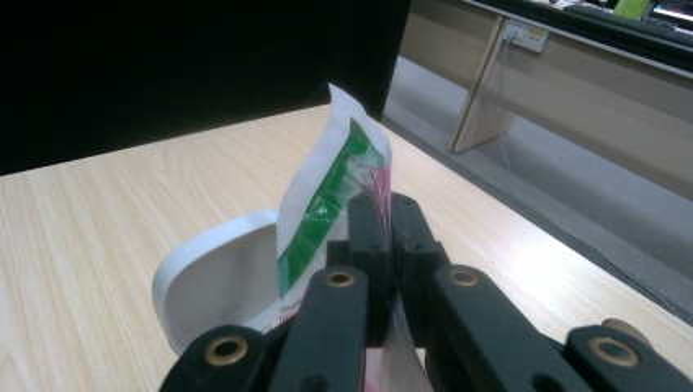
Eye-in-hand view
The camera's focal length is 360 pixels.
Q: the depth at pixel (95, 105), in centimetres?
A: 77 centimetres
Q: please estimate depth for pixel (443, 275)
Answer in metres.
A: 0.07 metres
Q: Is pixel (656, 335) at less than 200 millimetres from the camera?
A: No
